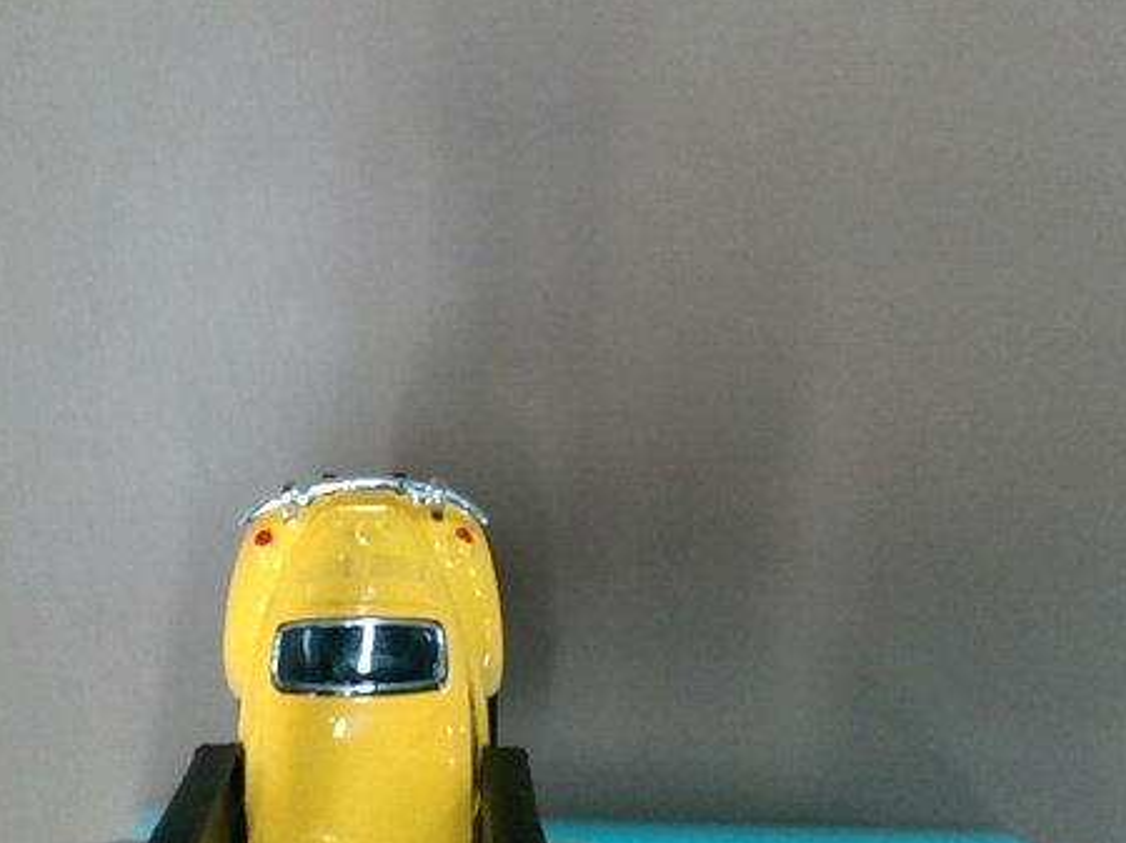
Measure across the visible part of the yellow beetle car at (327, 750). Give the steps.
Physical span ≈ 3.5 cm
Edges: (246, 750), (479, 750)
Span in the image = 479 − 246 = 233 px
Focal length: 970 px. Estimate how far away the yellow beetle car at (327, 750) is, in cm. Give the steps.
Distance = focal length × physical span ÷ span in the image = 970 × 3.5 ÷ 233 = 14.6 cm
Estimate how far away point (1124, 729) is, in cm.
30.1
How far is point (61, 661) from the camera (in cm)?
28.0
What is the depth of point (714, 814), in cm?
29.6
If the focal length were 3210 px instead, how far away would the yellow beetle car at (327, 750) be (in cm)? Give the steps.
Distance = focal length × physical span ÷ span in the image = 3210 × 3.5 ÷ 233 = 48.2 cm
